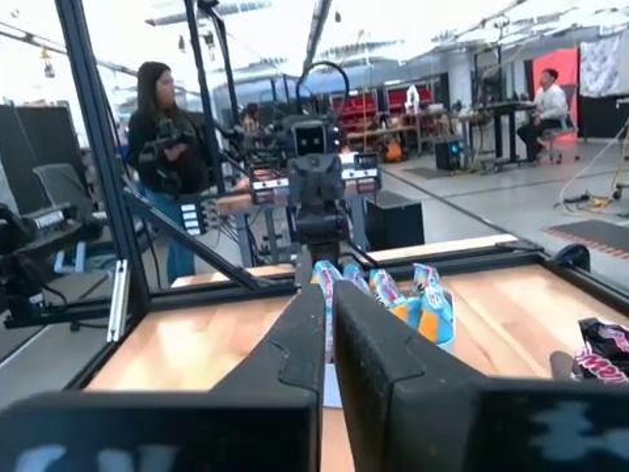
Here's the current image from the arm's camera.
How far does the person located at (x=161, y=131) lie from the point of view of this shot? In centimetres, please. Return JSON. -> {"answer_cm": 202.4}
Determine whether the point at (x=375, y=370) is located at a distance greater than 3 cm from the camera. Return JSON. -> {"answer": true}
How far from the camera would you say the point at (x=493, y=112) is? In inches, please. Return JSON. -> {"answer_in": 213.3}
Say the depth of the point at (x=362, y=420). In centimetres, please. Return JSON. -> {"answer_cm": 7.8}
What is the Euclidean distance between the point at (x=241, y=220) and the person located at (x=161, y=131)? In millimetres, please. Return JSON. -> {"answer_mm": 580}
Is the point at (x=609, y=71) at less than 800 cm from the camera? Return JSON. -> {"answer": true}
